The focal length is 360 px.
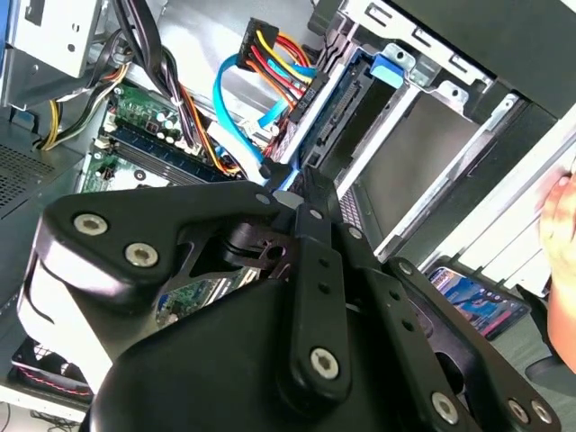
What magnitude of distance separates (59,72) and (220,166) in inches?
5.33

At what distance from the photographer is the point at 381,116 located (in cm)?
19.5

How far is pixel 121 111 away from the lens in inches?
13.04

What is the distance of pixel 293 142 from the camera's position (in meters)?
0.212

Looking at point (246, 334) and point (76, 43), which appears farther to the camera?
point (76, 43)

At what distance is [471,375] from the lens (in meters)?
0.093

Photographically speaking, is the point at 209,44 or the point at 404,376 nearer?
the point at 404,376

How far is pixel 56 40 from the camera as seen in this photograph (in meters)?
0.168

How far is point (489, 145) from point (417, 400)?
0.518ft

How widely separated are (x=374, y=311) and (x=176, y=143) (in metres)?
0.291

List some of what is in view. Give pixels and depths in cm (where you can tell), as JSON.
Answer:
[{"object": "multicoloured power plug", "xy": [252, 40], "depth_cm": 17.3}, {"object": "disk", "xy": [340, 110], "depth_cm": 19.5}, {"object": "blue data cable", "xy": [219, 102]}]

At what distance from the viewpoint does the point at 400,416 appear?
0.224 feet

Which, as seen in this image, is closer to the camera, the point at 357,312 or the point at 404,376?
the point at 404,376

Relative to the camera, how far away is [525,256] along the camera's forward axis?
42.9cm

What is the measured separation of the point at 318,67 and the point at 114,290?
0.236 meters

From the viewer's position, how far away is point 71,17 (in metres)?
0.163

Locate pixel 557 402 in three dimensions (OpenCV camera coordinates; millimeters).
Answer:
(1462, 1020, 1907)

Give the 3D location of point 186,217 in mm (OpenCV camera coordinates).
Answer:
(-25, 1, 88)
